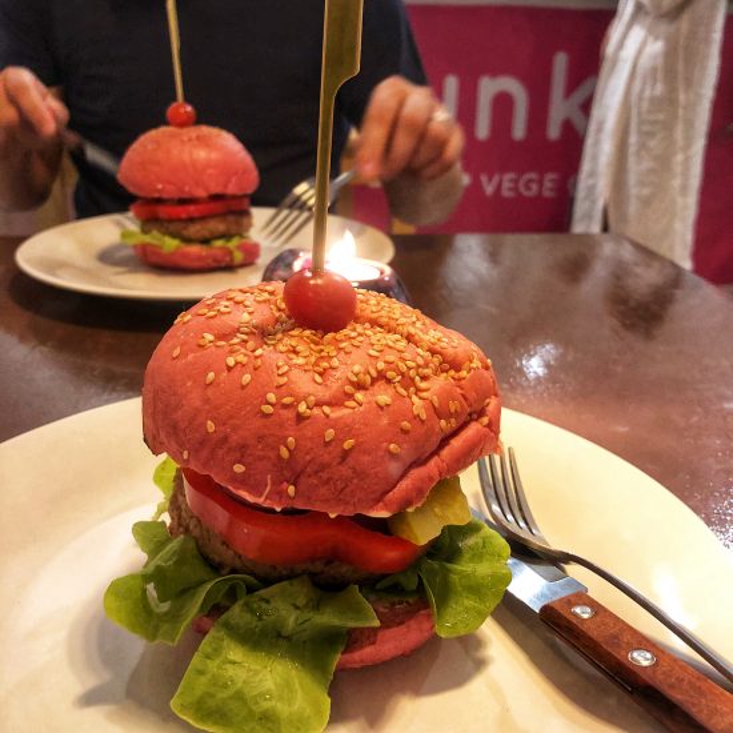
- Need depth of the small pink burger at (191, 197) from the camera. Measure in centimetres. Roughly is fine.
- Roughly 78 cm from the viewpoint.
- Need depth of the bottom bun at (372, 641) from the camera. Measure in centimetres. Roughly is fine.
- Roughly 41 cm from the viewpoint.
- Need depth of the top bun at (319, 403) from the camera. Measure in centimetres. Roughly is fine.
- Roughly 39 cm from the viewpoint.
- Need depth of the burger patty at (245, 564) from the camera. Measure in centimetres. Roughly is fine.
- Roughly 42 cm from the viewpoint.
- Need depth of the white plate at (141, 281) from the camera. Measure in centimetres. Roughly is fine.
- Roughly 75 cm from the viewpoint.
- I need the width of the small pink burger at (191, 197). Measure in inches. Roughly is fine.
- 4 in or so.
